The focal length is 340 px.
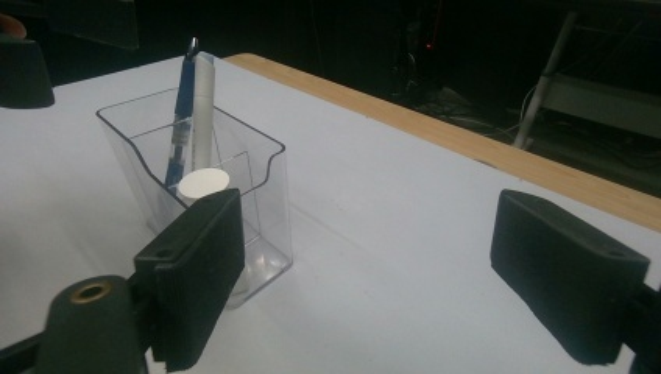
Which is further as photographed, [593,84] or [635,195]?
[593,84]

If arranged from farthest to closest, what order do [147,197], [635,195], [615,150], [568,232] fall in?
[615,150], [635,195], [147,197], [568,232]

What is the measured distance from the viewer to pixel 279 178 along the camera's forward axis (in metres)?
0.197

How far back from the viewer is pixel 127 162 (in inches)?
8.61

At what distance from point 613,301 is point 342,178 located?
0.930 feet

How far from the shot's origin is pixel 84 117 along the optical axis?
0.427m

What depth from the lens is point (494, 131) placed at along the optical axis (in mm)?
1846

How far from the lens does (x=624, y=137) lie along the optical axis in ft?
5.753

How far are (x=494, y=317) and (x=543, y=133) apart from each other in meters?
1.970

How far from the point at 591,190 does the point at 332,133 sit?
0.953 feet

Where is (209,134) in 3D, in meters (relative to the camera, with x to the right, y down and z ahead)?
(-0.081, -0.036, 0.228)

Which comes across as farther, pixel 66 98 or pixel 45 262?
pixel 66 98

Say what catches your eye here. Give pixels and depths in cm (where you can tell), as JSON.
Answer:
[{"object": "clear plastic holder", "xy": [270, 218]}, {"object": "blue pen", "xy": [180, 117], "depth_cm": 23.5}, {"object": "white pen", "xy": [205, 109], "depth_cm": 22.2}]

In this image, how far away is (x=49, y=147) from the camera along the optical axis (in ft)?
1.216

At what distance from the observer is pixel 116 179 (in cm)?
32.8

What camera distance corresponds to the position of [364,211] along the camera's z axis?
30.2cm

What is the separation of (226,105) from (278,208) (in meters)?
0.309

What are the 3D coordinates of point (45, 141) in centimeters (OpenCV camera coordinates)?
(-32.1, -5.3, 38.0)
